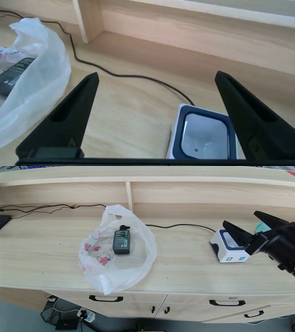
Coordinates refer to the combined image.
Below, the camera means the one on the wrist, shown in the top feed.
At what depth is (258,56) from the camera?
45.2 cm

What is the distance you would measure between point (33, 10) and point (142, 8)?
1.551 feet

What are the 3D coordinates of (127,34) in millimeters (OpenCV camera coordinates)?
(-74, -176, 556)

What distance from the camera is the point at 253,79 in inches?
17.04

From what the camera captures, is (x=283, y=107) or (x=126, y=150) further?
(x=283, y=107)

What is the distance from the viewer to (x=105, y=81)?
38.0 centimetres

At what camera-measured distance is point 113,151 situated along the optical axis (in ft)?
0.85

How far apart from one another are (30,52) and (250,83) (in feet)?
1.95

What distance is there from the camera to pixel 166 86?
1.306ft

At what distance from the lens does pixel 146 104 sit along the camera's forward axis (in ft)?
1.12

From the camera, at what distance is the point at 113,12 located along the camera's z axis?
1.694 feet

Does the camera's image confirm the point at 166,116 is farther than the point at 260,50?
No

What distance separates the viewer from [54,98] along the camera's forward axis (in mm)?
317

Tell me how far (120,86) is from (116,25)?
0.28 metres

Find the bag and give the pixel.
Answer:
(41,83)

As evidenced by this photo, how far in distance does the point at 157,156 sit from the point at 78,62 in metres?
0.33

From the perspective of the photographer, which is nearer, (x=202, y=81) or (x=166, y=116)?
(x=166, y=116)

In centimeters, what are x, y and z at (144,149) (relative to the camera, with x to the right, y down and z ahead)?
(-0.5, 12.0, 26.9)

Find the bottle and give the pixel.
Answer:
[16, 73]
